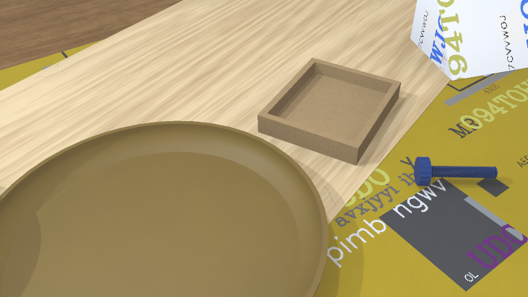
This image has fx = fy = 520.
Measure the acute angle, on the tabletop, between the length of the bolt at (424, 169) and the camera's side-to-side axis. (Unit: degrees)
3
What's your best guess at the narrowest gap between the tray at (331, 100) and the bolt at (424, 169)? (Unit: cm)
2.7
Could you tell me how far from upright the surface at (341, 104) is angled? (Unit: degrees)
90
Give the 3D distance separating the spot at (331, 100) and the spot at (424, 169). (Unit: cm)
7.9
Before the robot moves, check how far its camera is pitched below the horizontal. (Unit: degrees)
41
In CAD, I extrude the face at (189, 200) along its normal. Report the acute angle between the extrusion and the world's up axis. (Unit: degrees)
0
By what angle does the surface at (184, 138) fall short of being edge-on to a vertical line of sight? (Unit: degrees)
47
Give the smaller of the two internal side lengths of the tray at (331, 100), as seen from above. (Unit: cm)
5.1
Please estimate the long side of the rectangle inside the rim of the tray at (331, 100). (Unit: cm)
6.1
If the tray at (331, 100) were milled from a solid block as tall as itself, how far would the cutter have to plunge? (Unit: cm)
0.8
